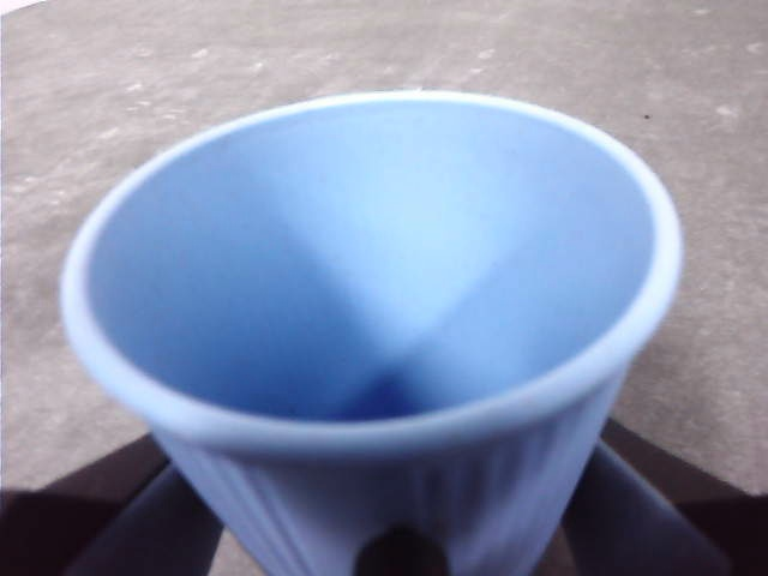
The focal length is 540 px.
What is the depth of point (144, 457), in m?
0.10
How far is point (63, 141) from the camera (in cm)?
38.8
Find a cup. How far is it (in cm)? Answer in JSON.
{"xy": [372, 309], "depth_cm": 13.3}
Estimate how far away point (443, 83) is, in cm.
37.0
